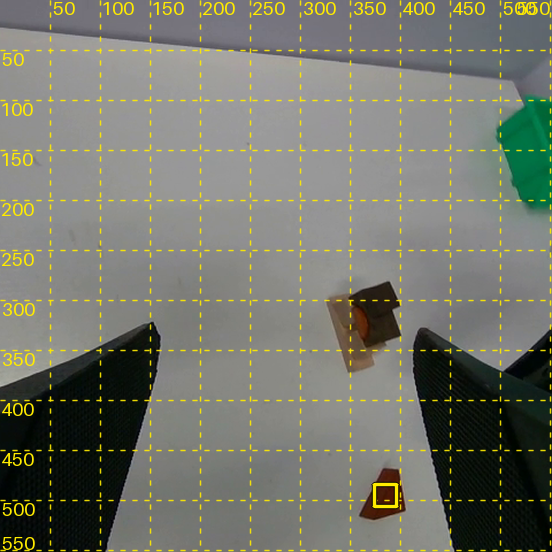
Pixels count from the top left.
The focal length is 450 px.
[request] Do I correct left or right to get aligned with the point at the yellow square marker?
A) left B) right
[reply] B
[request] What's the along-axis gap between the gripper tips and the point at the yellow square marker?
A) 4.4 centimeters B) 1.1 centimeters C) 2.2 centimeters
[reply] A
